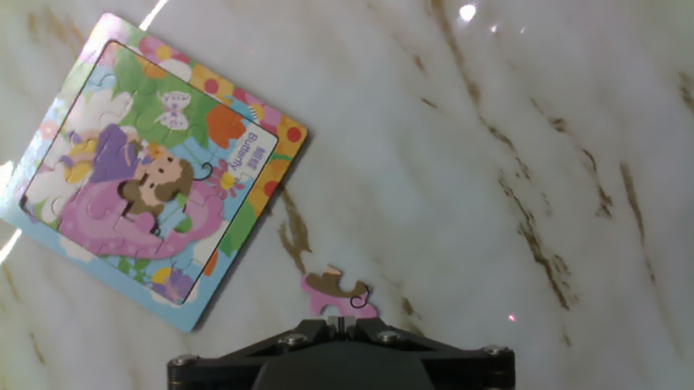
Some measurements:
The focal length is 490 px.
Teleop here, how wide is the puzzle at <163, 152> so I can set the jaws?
14.7 centimeters
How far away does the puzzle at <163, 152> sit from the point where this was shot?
30.3 centimeters
